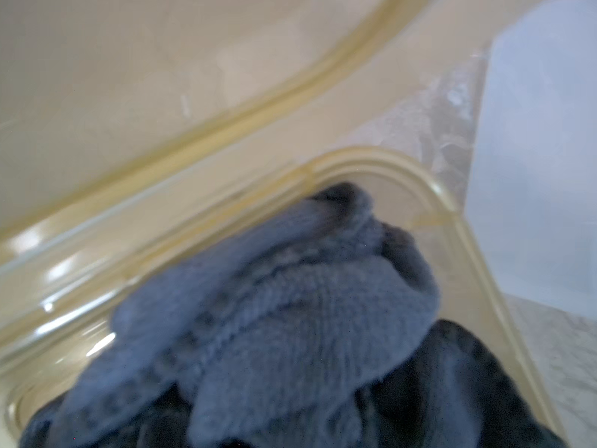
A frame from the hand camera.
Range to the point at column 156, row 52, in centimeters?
Roughly 8.7 cm from the viewpoint.

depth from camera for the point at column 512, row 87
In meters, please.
It's roughly 0.132 m from the lens.

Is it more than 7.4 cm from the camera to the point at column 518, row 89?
yes

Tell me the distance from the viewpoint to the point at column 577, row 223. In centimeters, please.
About 14.2 cm.

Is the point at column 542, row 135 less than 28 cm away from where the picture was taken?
yes

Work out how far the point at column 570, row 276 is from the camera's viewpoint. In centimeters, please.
Its depth is about 14.3 cm.

